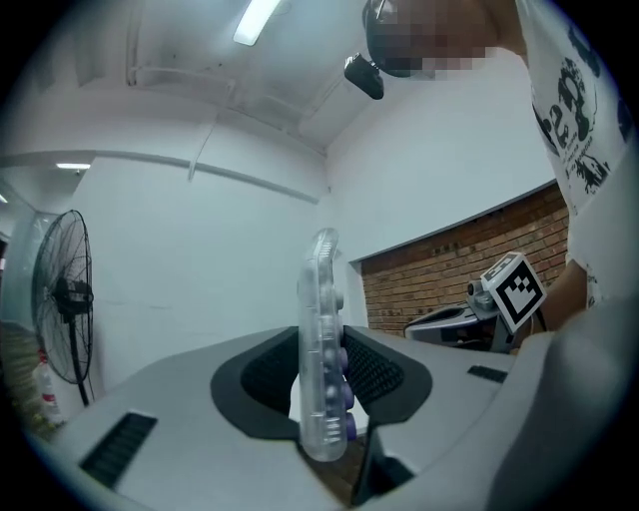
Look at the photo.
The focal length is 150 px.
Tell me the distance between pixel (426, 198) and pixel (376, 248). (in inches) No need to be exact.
25 inches
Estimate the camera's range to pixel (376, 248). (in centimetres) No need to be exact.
141 centimetres
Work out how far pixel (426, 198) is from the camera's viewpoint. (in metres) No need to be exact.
1.07 metres
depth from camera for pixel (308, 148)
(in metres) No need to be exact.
1.98 metres
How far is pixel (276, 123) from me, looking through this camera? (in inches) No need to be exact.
67 inches
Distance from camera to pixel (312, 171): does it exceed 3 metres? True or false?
False
